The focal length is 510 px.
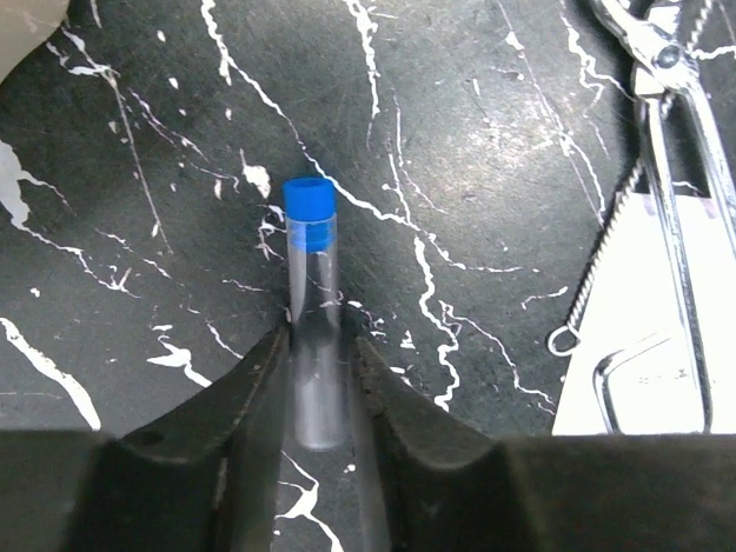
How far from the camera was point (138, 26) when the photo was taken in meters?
0.11

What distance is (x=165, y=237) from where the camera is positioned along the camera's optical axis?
13.5cm

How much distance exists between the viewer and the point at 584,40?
123 mm

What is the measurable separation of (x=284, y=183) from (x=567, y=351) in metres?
0.10

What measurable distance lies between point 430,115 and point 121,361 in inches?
4.51

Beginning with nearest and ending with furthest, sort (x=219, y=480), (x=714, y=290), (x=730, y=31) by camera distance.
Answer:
(x=219, y=480), (x=730, y=31), (x=714, y=290)

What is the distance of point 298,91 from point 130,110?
0.04m

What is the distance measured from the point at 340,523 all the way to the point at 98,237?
0.13 meters

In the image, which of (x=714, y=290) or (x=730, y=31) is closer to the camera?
(x=730, y=31)

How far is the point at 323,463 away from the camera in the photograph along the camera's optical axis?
17.0 cm

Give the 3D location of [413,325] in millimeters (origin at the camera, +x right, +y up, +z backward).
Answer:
(13, -14, -151)

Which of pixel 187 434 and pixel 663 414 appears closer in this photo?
pixel 187 434

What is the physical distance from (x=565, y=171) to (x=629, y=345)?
57 millimetres

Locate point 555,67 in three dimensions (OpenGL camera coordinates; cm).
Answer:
(4.4, 4.9, -12.4)

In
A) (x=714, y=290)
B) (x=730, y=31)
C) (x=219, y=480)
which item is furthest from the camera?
(x=714, y=290)

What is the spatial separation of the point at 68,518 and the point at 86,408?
0.15m

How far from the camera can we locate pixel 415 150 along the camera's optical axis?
13.0 cm

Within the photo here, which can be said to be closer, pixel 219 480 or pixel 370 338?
pixel 219 480

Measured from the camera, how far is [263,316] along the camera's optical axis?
0.15 meters

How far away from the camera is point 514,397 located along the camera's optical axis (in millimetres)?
163

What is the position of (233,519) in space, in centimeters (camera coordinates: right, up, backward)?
(-1.8, -3.2, -6.6)

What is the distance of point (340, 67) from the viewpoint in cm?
12.1

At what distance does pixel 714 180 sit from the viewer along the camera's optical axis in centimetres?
13.3
